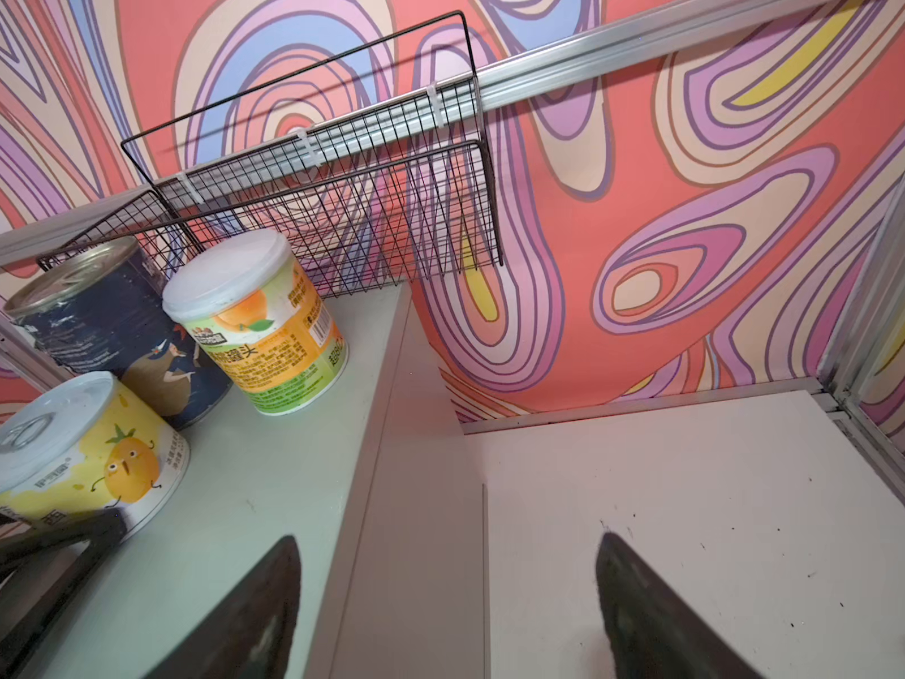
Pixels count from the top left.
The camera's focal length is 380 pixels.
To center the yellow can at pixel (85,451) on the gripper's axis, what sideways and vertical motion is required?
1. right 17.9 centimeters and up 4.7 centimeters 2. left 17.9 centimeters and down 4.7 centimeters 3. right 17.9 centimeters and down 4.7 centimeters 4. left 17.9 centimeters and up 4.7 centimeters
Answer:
2
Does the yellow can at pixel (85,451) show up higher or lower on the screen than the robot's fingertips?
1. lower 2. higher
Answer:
2
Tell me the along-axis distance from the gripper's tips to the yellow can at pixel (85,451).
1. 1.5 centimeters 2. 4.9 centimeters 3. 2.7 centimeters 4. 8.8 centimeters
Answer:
4
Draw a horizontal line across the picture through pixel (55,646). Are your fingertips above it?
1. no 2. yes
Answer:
2
